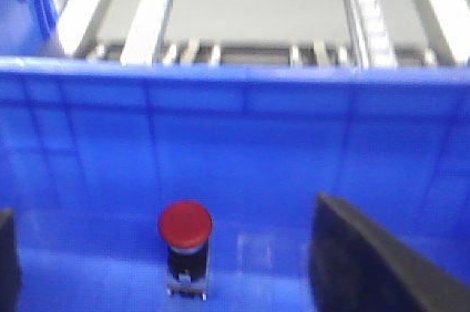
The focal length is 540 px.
**Question:** What is the Euclidean distance from the gripper fingertips to the crate @ [84, 146]? (Unit: cm)
**Answer:** 30.7 centimeters

**Question:** How far is the fingertip position from the red button @ [185, 220]? (Unit: cm)
**Answer:** 26.0 centimeters

